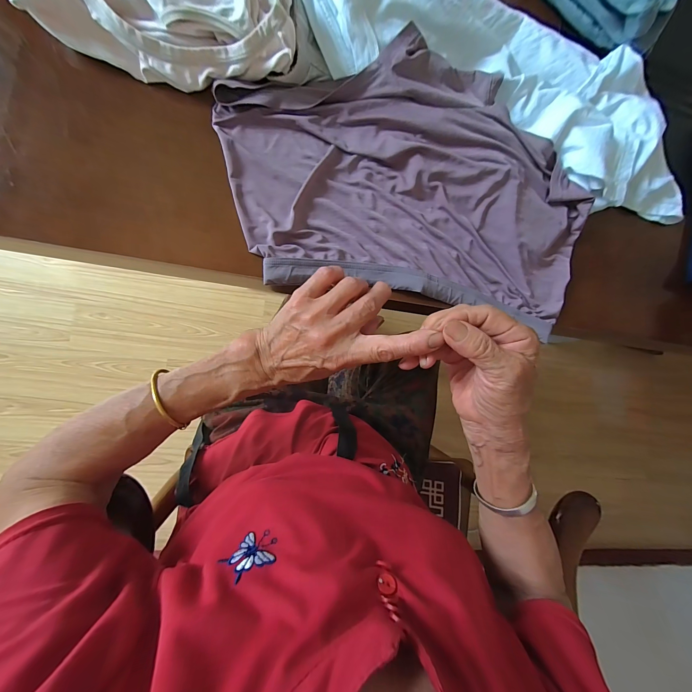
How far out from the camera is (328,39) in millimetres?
305

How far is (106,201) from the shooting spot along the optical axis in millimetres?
284

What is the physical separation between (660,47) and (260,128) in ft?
2.56

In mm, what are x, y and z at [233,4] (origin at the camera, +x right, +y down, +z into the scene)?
(-98, -300, 263)

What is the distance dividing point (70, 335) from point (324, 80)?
3.329 feet

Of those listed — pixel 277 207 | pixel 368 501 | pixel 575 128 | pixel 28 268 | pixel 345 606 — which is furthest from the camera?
pixel 28 268

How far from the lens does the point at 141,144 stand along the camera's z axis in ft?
0.96

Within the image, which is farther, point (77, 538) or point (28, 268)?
point (28, 268)

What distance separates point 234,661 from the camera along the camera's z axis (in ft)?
0.49

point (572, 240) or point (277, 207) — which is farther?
point (572, 240)

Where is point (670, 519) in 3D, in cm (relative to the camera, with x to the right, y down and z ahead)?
(139.8, 74.5, 128.9)

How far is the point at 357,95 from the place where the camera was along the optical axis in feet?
1.03

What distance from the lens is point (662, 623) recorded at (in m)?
1.30

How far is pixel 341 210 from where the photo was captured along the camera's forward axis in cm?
32.3

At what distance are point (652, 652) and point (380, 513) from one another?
2.07 meters

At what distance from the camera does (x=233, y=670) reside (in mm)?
147

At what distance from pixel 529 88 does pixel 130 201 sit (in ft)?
1.50

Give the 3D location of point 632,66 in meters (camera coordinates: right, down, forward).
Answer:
(0.358, -0.349, 0.374)

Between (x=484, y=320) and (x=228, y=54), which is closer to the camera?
(x=484, y=320)

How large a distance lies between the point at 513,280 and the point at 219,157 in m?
0.35

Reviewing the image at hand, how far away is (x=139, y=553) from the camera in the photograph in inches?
9.17

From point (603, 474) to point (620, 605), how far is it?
0.66 m

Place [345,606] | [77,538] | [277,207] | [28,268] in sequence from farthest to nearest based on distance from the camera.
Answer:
1. [28,268]
2. [277,207]
3. [77,538]
4. [345,606]
